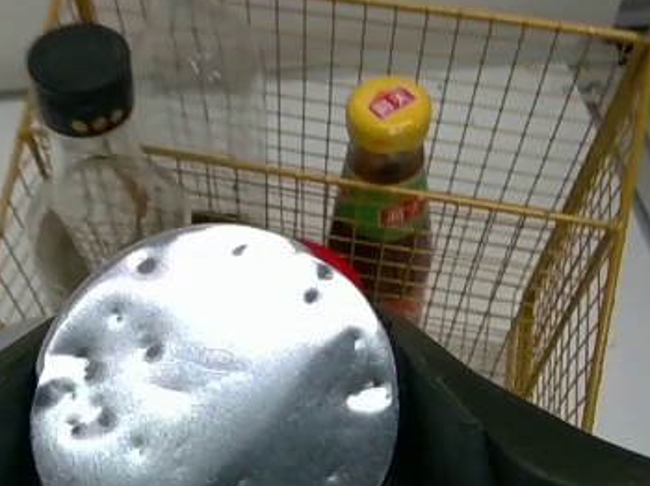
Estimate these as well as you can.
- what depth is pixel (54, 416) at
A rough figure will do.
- 0.10 m.
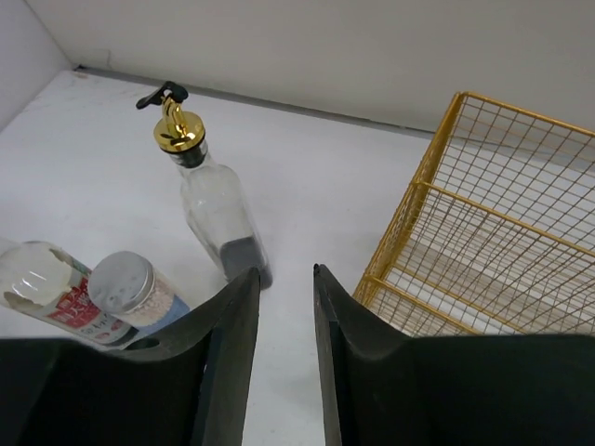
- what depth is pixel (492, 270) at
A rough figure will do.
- 0.46 m.
